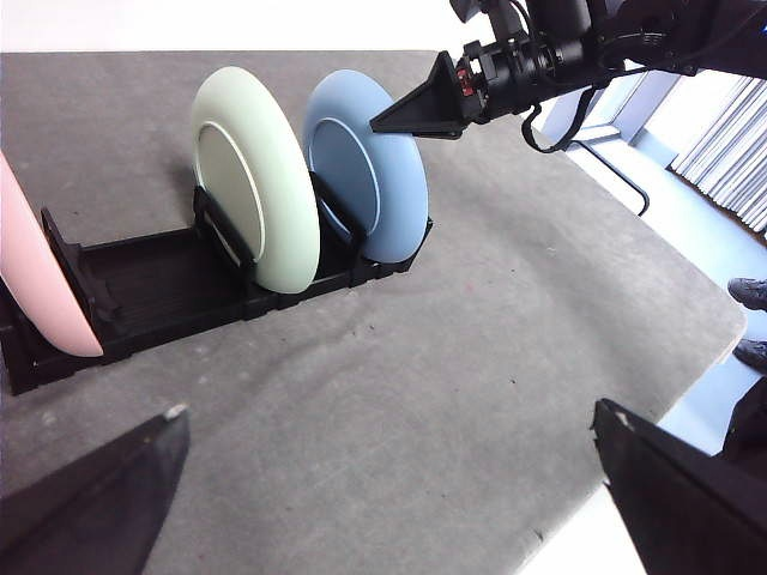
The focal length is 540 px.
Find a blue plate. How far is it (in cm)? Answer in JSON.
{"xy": [374, 173], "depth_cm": 48.6}
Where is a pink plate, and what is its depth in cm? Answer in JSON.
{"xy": [30, 270], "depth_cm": 30.8}
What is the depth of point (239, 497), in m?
0.408
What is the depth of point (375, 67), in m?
0.993
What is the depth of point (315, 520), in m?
0.415
